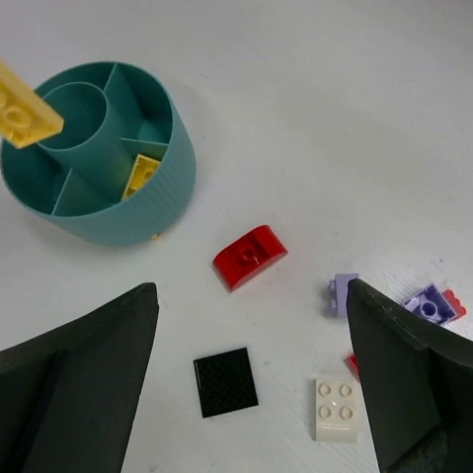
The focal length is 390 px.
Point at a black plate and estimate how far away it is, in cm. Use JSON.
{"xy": [225, 380], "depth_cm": 32.7}
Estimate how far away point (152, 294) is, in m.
0.143
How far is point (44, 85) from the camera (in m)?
0.336
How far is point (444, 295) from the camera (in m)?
0.316
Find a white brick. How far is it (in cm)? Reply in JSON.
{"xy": [338, 408], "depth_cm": 29.6}
